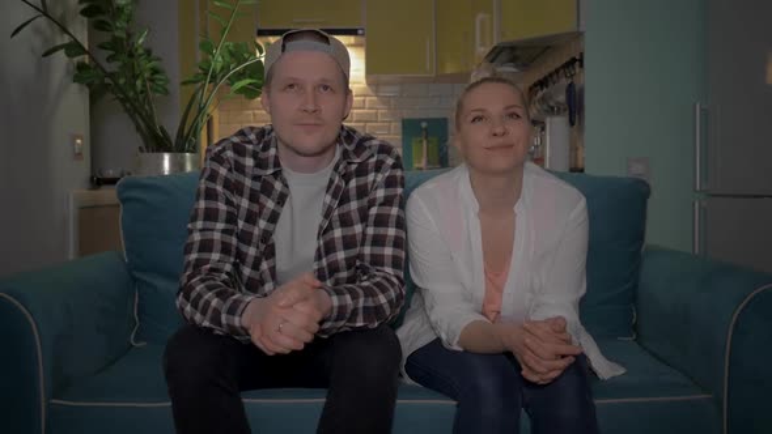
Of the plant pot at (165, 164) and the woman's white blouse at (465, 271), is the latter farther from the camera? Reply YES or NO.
NO.

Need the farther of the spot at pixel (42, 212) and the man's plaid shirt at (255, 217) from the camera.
The spot at pixel (42, 212).

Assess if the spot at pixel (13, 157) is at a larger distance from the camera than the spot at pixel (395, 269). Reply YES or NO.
YES.

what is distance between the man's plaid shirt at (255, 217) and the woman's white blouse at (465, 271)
0.5 metres.

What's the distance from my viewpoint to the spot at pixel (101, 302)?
2.3 metres.

